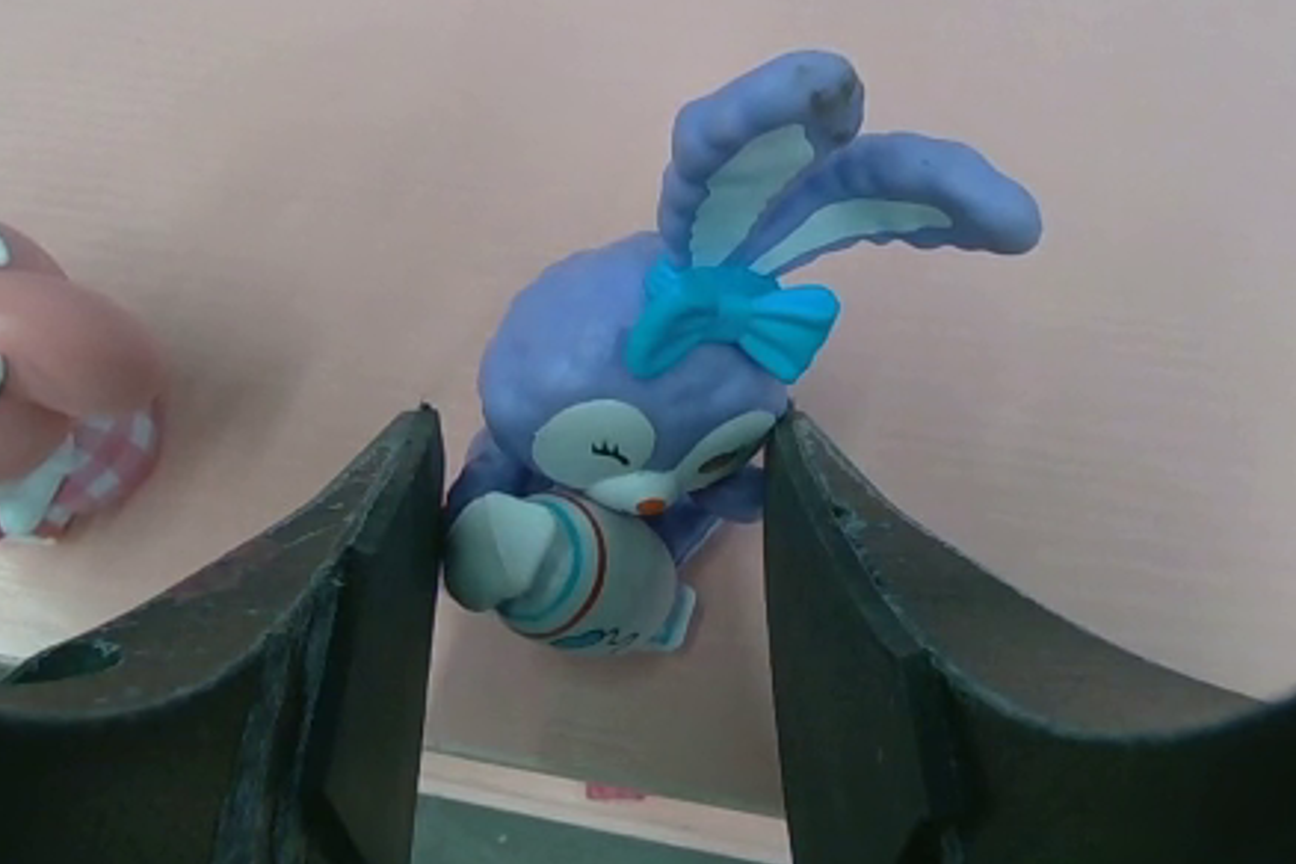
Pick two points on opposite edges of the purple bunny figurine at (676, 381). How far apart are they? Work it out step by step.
Actual size ≈ 6.8 cm
Endpoints: (476, 609), (895, 134)
Size in the image = sqrt((895 - 476)^2 + (609 - 134)^2) = 633 px
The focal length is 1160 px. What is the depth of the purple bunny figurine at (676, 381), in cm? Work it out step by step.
Depth = focal length * actual size / size in the image = 1160 * 6.8 / 633 = 12.5 cm
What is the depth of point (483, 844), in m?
0.475
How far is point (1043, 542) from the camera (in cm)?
17.2
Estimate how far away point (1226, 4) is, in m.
0.219
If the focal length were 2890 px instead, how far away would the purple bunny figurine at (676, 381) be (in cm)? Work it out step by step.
Depth = focal length * actual size / size in the image = 2890 * 6.8 / 633 = 31.0 cm
